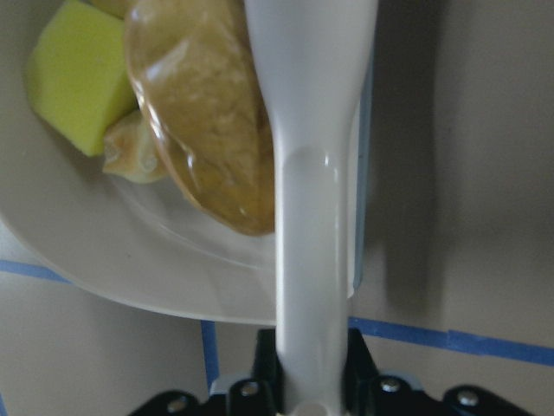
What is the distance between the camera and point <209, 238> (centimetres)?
About 22.1 cm.
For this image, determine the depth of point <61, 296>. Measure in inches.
About 11.7 in.
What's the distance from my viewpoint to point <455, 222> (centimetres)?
About 18.1 cm.
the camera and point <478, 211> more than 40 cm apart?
No.
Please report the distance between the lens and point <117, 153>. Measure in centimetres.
About 19.0 cm.
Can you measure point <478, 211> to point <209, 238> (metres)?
About 0.135 m.
